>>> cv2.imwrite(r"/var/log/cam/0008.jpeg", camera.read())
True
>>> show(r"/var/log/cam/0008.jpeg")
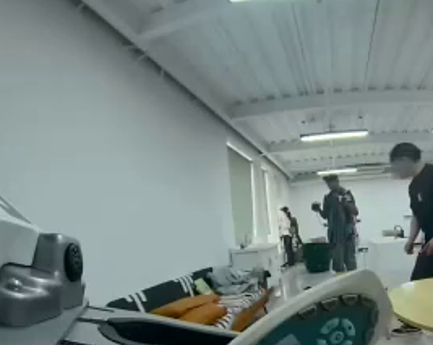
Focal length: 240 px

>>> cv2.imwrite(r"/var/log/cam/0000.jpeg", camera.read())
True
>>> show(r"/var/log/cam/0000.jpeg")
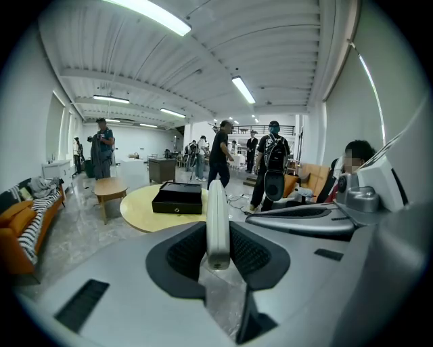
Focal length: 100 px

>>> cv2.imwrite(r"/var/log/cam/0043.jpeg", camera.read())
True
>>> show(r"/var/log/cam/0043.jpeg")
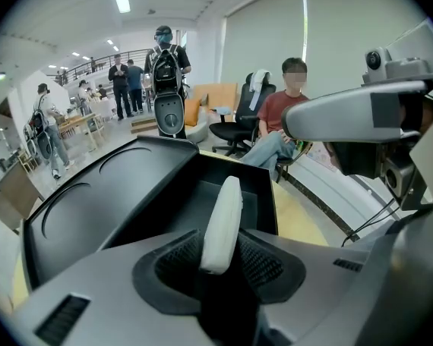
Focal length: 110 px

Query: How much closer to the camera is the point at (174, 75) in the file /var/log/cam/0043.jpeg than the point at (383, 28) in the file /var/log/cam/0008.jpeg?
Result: 1.1 meters
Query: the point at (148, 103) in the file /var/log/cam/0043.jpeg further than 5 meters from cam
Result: no
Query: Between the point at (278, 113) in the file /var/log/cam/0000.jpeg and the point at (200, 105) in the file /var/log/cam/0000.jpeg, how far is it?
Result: approximately 3.2 meters
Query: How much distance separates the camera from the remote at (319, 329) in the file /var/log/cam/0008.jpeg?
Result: approximately 0.1 meters
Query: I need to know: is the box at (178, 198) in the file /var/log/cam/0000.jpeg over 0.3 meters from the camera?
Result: yes
